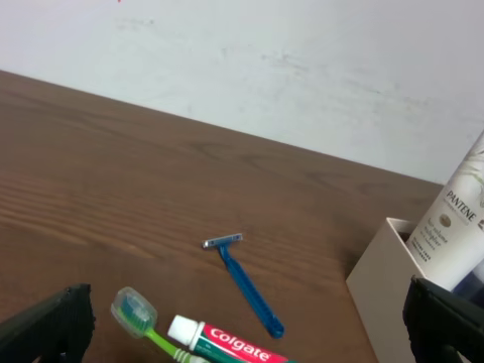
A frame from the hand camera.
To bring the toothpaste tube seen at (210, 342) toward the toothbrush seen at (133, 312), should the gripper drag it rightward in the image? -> no
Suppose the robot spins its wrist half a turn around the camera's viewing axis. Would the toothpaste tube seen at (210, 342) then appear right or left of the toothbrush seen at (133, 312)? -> left
